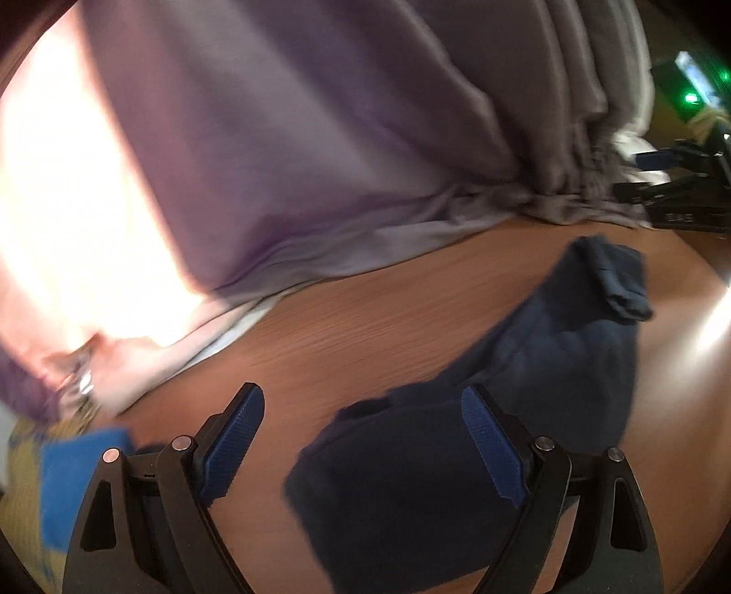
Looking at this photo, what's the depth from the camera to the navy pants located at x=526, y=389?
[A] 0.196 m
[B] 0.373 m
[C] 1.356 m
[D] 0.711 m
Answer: A
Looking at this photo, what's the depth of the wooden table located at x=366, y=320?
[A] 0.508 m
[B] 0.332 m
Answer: B
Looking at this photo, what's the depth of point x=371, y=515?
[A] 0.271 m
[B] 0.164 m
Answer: B
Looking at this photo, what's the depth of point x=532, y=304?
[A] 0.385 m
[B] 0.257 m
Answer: B
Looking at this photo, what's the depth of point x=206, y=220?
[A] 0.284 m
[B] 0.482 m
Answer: A
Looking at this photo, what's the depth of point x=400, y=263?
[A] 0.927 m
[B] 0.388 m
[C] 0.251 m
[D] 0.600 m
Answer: B
